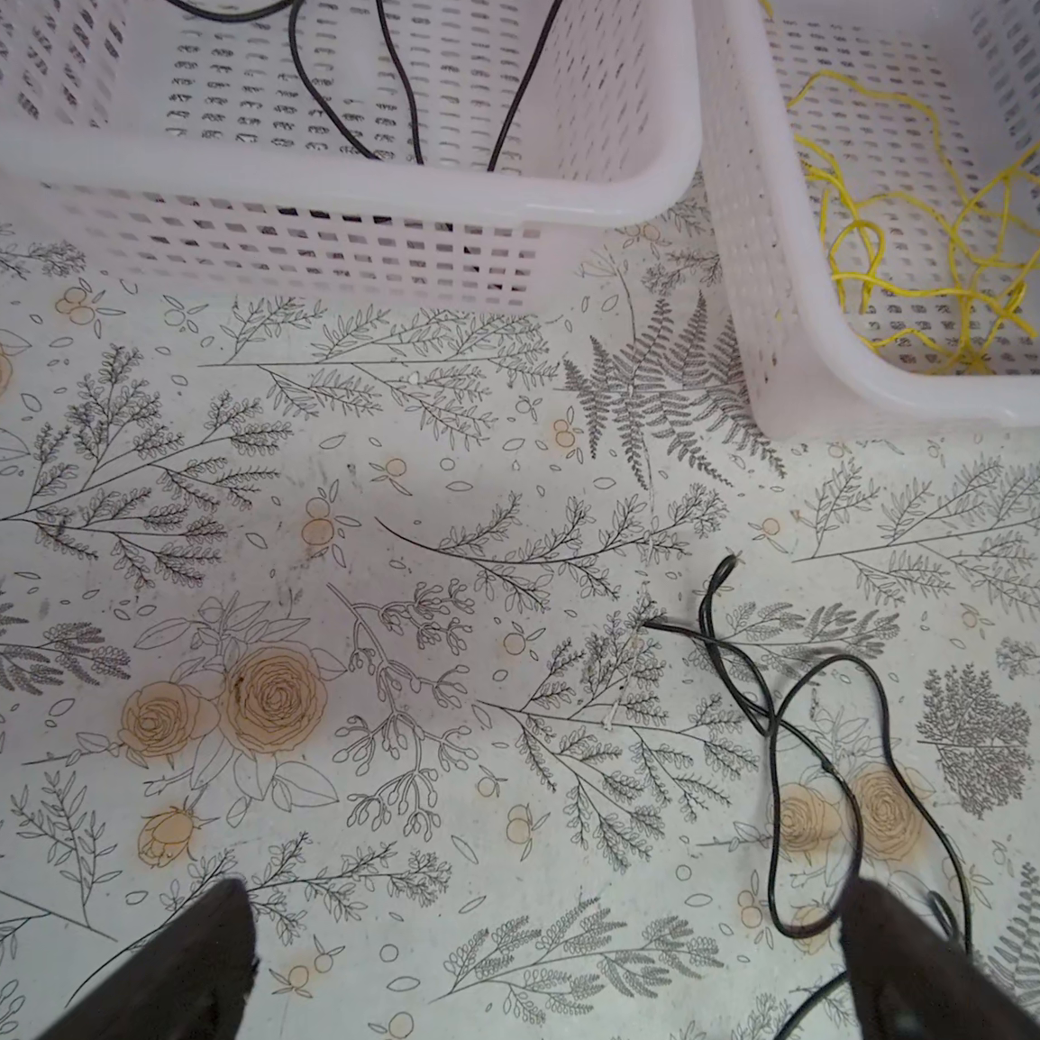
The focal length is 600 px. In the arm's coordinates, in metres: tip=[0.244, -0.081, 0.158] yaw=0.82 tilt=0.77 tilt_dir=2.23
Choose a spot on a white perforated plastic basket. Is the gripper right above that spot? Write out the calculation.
White perforated plastic basket: pixel (40, 99)
Where the gripper would land: (487, 827)
Error right in the picture ≈ -0.180 m
Error up in the picture ≈ 0.253 m
Picture right, in the arm's axes = (cos(yaw), sin(yaw)) = (cos(0.82), sin(0.82)) = (0.682, 0.731)
Picture up, in the arm's axes = (-sin(yaw), cos(yaw)) = (-0.731, 0.682)
Move = error right × picture right + error up × picture up = -0.180 × (0.682, 0.731) + 0.253 × (-0.731, 0.682) = (-0.308, 0.041) m
Target = tip + move = (0.244, -0.081) + (-0.308, 0.041) = (-0.064, -0.040) m
Length of the move = √((-0.308)² + 0.041²) = 0.311 m
Lined up (within 0.02 m)? 0.311 ≥ 0.02, so no
